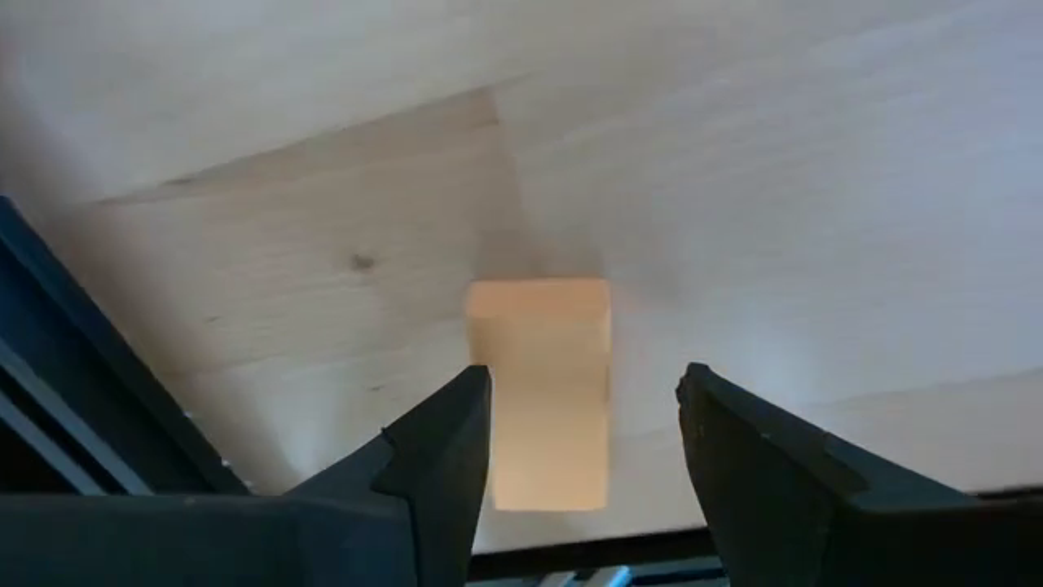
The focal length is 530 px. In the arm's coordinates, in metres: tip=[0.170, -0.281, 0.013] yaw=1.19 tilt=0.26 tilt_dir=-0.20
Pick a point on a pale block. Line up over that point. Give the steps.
Pale block: at (541, 388)
Where the gripper would land: (571, 373)
Offset right in the image ≈ -0.006 m
Offset up in the image ≈ -0.004 m
Image right, in the arm's axes = (cos(yaw), sin(yaw)) = (cos(1.19), sin(1.19)) = (0.372, 0.928)
Image up, in the arm's axes = (-sin(yaw), cos(yaw)) = (-0.928, 0.372)
Move = offset right × image right + offset up × image up = -0.006 × (0.372, 0.928) + (-0.004) × (-0.928, 0.372) = (0.001, -0.007) m
New position = tip + move = (0.170, -0.281) + (0.001, -0.007) = (0.171, -0.288) m
Length of the move = √(0.001² + (-0.007)²) = 0.007 m
Lined up already (within 0.02 m)? 0.007 < 0.02, so yes
